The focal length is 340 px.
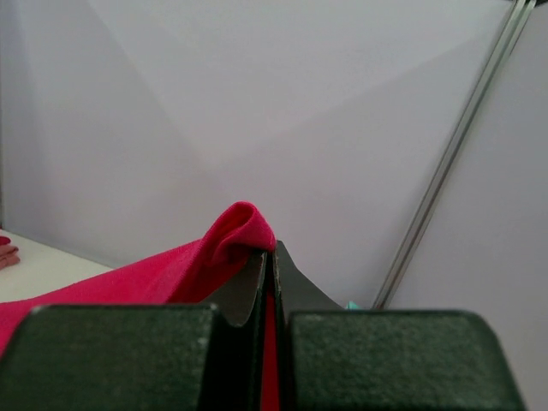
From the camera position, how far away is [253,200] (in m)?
0.90

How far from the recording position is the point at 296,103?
80.2 cm

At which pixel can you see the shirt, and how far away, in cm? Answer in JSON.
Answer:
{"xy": [231, 235], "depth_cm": 12.6}

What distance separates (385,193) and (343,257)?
0.21 m

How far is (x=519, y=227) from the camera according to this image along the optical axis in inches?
19.82

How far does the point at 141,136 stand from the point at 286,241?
1.584ft

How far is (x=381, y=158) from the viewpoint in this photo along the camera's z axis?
0.81 m

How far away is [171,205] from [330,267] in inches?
18.93

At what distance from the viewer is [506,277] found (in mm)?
495

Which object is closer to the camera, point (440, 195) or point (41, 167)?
point (440, 195)

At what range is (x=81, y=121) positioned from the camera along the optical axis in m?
0.91

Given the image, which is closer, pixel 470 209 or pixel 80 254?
pixel 470 209

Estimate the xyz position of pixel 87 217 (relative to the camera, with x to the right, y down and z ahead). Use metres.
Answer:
(-0.568, 0.039, 1.009)

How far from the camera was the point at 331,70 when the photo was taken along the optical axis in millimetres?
765

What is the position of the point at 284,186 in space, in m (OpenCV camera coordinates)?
(0.025, -0.049, 0.877)

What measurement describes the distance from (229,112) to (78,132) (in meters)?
0.44

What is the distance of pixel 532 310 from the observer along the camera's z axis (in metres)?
0.43
